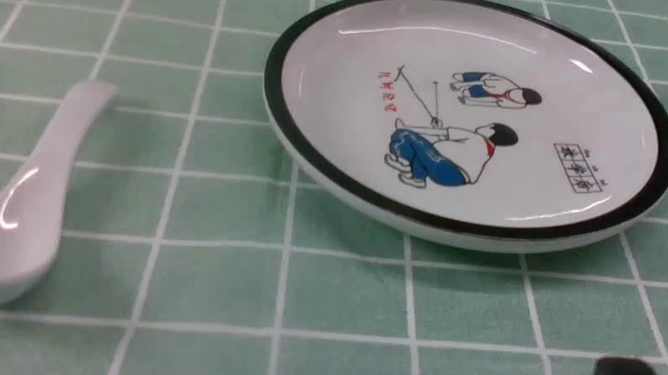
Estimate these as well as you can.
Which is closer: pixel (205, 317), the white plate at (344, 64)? pixel (205, 317)
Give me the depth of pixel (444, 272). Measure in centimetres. 30.1
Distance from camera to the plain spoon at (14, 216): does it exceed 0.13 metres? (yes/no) yes
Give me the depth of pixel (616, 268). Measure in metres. 0.310
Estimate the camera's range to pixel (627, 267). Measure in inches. 12.3
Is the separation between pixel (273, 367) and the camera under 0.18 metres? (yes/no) no
